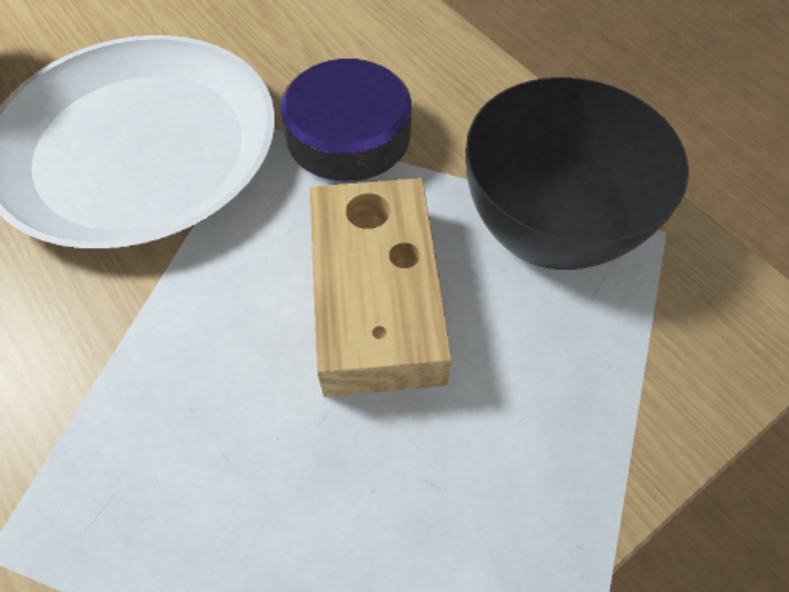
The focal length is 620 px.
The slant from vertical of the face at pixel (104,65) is 53 deg.
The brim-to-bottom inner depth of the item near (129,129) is 1.6 cm.
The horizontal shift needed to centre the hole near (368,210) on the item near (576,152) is 12.1 cm.
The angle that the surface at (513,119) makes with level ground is 74 deg.
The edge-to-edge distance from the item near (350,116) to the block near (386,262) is 2.6 cm.
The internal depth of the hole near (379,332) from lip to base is 0.5 cm.
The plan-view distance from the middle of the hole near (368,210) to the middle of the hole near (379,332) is 7.8 cm.
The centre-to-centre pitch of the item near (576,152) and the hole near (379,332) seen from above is 15.1 cm.
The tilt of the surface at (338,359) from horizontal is 0 deg.
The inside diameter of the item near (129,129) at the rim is 17.8 cm.
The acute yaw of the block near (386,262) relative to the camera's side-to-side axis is 84 deg.
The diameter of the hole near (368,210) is 2.6 cm.
